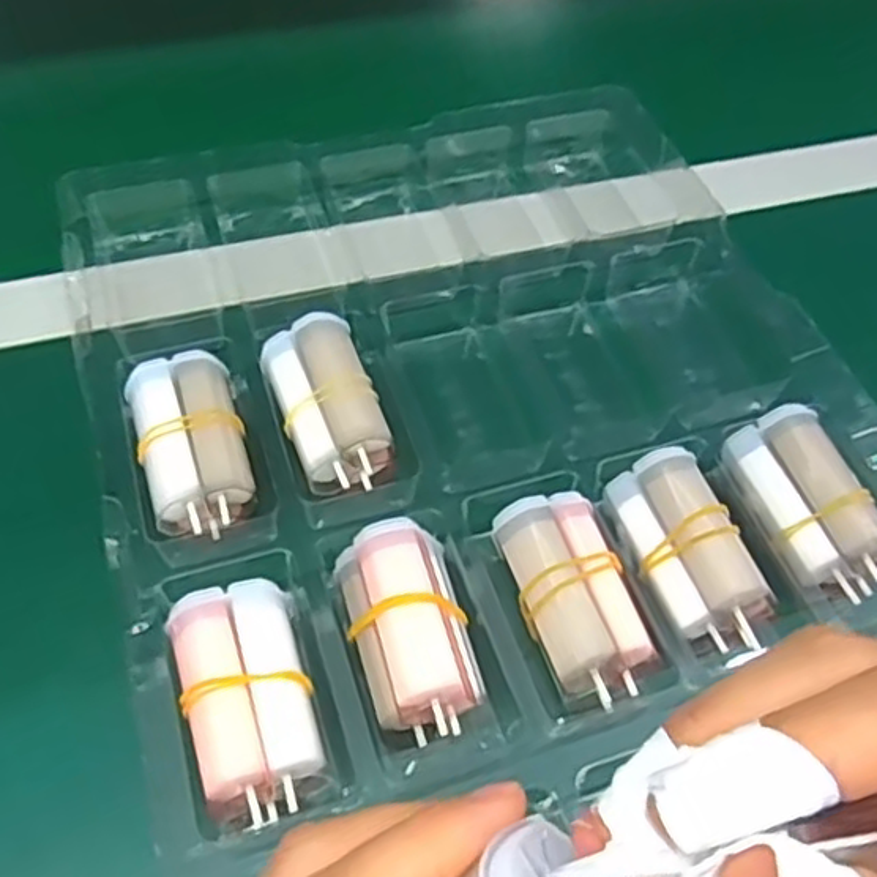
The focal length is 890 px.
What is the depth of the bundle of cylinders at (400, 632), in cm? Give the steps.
Opposite edges: (371, 524), (446, 737)
True size ≈ 7.3 cm
Size in pixels = √((446 - 371)² + (737 - 524)²) = 226 px
Depth = focal length × true size / size in pixels = 890 × 7.3 / 226 = 28.7 cm
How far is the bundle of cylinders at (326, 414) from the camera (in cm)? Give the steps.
Opposite edges: (298, 318), (368, 491)
True size ≈ 7.1 cm
Size in pixels = √((368 - 298)² + (491 - 318)²) = 187 px
Depth = focal length × true size / size in pixels = 890 × 7.1 / 187 = 33.8 cm
